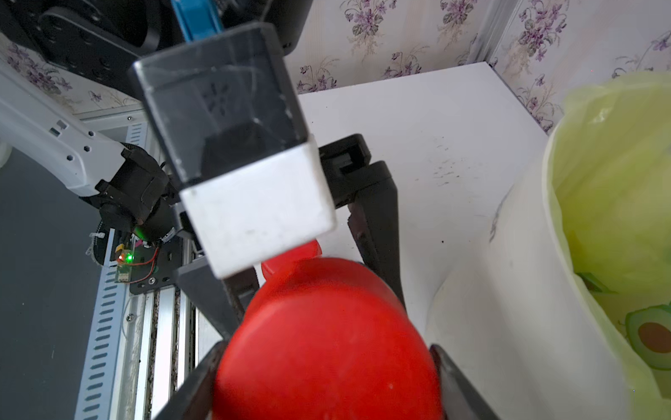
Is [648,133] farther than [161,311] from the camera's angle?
No

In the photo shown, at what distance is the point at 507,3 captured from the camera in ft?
2.07

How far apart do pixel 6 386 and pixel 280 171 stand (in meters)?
0.55

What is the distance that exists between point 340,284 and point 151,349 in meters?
0.43

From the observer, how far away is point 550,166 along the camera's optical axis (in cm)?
16.3

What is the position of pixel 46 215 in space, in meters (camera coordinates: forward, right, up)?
(0.472, -0.495, -0.009)

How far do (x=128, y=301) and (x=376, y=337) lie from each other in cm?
46.6

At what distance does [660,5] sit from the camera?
1.381 ft

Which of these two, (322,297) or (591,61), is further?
(591,61)

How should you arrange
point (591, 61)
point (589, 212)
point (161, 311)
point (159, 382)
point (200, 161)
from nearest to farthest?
1. point (200, 161)
2. point (589, 212)
3. point (159, 382)
4. point (161, 311)
5. point (591, 61)

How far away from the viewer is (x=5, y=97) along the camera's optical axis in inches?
9.75

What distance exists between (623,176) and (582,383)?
216 millimetres

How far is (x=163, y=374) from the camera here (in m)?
0.37

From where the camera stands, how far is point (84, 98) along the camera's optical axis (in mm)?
572

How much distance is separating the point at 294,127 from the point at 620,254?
0.37 metres

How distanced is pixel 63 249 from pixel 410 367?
1.920ft

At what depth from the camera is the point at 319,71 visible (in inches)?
26.34

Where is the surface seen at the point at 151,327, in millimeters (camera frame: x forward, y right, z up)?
(400, -260, -154)

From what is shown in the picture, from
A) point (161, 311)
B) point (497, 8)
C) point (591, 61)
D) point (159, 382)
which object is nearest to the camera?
point (159, 382)

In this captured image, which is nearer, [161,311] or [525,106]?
[161,311]

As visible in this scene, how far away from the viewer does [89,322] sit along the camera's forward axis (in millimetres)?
398

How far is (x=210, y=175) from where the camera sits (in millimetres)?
63

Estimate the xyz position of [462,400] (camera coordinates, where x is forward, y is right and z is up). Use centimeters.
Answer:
(7.4, 3.2, -4.5)
